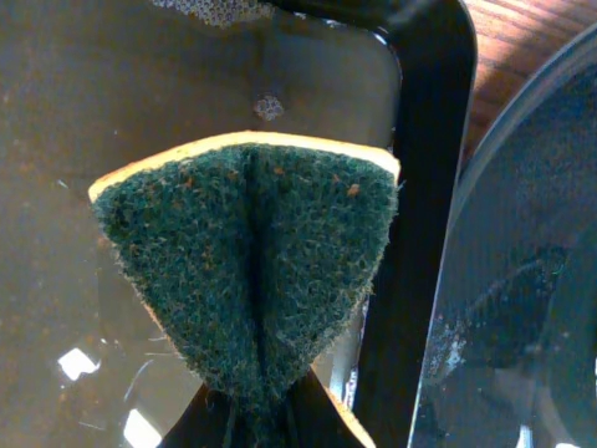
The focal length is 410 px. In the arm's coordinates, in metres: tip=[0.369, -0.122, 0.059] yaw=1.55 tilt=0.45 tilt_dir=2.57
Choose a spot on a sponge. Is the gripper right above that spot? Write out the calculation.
Sponge: at (251, 263)
Going straight down, the gripper lands at: (257, 368)
Gap right in the image ≈ -0.006 m
Gap up in the image ≈ 0.028 m
Image right, in the arm's axes = (cos(yaw), sin(yaw)) = (cos(1.55), sin(1.55)) = (0.021, 1.000)
Image up, in the arm's axes = (-sin(yaw), cos(yaw)) = (-1.000, 0.021)
Move = gap right × image right + gap up × image up = -0.006 × (0.021, 1.000) + 0.028 × (-1.000, 0.021) = (-0.028, -0.005) m
Goal = tip + move = (0.369, -0.122) + (-0.028, -0.005) = (0.341, -0.127) m
Length of the move = √((-0.028)² + (-0.005)²) = 0.028 m
Lined up (within 0.02 m)? 0.028 ≥ 0.02, so no
